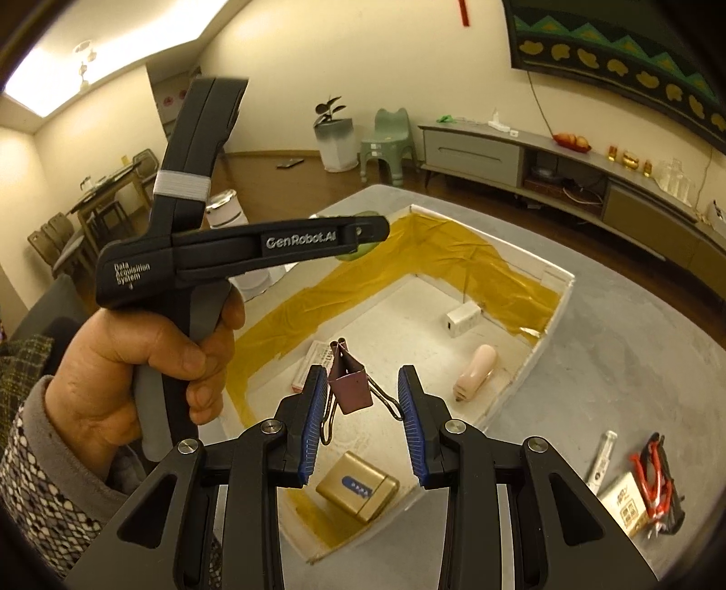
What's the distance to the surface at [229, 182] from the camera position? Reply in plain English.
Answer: Looks like 278 centimeters.
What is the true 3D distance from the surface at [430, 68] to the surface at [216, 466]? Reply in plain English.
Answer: approx 209 centimeters
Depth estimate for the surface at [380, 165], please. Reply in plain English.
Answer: 204 centimeters.
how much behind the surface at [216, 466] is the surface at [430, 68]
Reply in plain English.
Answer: About 127 centimeters.
